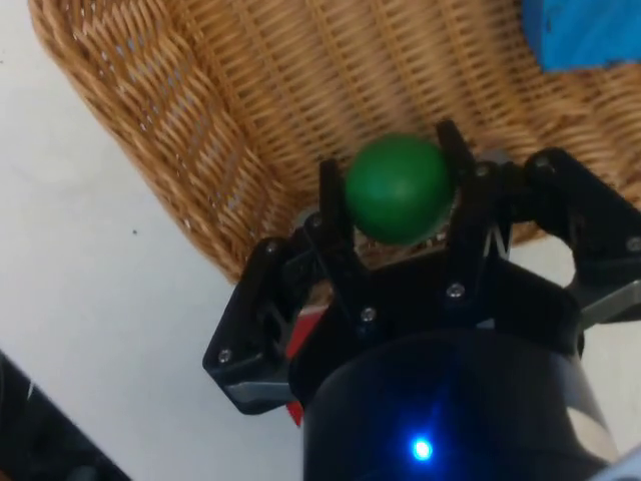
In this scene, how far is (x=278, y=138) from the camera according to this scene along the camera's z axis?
305 mm

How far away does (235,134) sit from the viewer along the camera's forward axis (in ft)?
1.00

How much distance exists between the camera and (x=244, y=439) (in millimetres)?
473

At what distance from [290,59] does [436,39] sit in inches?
2.59

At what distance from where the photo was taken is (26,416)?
2.007 ft

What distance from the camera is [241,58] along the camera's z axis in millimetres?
285

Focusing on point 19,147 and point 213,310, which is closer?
point 19,147

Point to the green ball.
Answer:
(399, 187)

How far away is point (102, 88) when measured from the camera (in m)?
0.25

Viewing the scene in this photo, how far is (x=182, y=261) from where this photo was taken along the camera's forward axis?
37.8cm

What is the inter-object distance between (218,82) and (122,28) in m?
0.05

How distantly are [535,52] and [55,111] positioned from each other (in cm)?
24.5

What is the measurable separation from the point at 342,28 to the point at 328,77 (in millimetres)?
23

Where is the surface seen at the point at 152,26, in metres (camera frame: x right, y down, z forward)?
(-0.076, -0.100, 0.274)

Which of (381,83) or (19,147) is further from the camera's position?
(19,147)

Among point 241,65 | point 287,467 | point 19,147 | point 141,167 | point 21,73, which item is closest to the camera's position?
point 141,167

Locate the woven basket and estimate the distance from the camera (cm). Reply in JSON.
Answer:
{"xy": [199, 129], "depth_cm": 28.7}

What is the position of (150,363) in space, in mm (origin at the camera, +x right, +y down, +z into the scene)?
(-123, 80, 438)

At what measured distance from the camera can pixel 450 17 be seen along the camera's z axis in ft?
0.86
